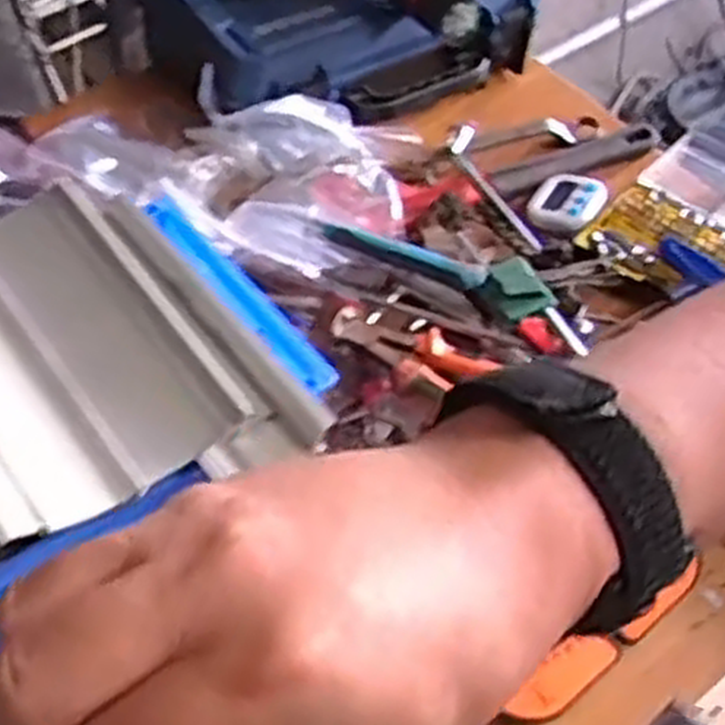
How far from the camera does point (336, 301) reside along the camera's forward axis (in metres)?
0.847

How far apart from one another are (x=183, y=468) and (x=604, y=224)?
0.445 m

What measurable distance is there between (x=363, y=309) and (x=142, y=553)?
638 millimetres

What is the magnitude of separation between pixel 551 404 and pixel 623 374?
0.115 ft

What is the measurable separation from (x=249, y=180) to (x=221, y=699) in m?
0.777

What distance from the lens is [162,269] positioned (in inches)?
28.52

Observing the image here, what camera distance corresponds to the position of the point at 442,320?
2.750 feet

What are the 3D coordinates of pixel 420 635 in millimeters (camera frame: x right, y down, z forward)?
(11, 51, 188)

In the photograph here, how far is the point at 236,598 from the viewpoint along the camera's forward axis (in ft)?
0.586

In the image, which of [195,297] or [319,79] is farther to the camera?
[319,79]

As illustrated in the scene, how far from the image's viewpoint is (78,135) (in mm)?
852

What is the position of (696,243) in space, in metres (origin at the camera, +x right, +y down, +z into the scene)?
(0.289, -0.102, 0.890)

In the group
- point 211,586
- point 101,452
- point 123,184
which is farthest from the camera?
point 123,184

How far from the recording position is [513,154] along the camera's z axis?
3.180 ft

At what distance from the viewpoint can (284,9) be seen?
0.922 m

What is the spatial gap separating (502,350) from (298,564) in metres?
0.658

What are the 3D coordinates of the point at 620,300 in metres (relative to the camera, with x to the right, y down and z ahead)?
(0.218, -0.052, 0.867)

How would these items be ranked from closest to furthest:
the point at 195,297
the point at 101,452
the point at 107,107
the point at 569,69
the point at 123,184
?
1. the point at 101,452
2. the point at 195,297
3. the point at 123,184
4. the point at 107,107
5. the point at 569,69

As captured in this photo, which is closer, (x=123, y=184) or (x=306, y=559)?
(x=306, y=559)

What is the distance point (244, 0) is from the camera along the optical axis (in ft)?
3.049

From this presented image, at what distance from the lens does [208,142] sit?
36.28 inches

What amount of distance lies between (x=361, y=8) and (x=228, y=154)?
6.94 inches

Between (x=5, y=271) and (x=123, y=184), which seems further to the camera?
(x=123, y=184)
